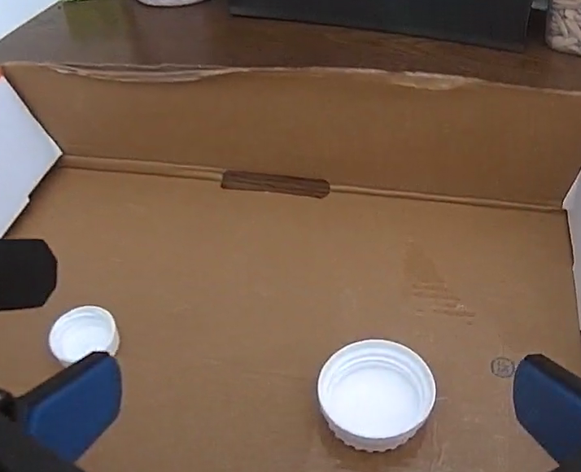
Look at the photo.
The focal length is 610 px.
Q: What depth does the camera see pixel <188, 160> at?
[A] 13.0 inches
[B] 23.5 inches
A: A
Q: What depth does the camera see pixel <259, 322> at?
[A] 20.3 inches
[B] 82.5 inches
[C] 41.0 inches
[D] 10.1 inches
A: D
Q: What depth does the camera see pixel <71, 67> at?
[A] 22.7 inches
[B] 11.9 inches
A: B
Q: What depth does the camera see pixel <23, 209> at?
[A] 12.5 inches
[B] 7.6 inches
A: A
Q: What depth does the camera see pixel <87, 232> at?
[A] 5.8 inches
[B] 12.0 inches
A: B
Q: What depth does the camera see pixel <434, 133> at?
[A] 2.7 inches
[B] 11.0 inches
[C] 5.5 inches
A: B
